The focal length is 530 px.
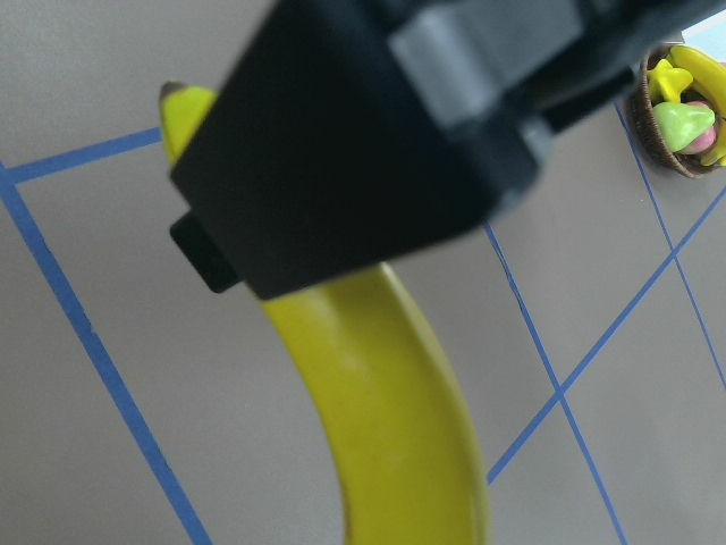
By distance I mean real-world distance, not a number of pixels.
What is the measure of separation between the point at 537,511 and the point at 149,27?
0.57 metres

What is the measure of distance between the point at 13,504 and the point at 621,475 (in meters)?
0.64

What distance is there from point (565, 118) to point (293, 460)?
36.1 centimetres

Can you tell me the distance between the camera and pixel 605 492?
0.62 meters

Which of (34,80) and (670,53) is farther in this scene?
(670,53)

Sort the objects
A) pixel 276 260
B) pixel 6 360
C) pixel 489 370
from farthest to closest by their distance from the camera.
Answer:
1. pixel 489 370
2. pixel 6 360
3. pixel 276 260

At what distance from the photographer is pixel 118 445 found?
12.76 inches

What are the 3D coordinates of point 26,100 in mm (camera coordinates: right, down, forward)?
(-209, -108, 325)

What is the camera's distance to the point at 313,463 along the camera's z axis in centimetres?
40.2

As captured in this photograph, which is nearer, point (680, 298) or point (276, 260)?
point (276, 260)

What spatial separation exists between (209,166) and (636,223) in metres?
0.83

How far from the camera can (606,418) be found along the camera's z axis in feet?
2.13

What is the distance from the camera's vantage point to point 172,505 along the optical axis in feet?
1.10

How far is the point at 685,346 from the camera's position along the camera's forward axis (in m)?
0.81

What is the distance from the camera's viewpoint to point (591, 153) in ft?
2.42

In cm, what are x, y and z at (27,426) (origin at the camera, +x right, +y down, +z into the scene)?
(-19.0, 8.6, 29.8)

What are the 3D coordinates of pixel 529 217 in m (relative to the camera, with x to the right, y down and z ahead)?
(0.197, -0.068, 0.623)

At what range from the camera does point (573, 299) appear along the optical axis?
650 mm

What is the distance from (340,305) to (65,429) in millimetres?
261

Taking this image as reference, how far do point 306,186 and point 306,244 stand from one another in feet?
0.03

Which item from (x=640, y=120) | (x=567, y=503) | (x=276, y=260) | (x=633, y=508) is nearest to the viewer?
(x=276, y=260)

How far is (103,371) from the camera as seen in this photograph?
0.33m

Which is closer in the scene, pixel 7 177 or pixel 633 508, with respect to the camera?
pixel 7 177
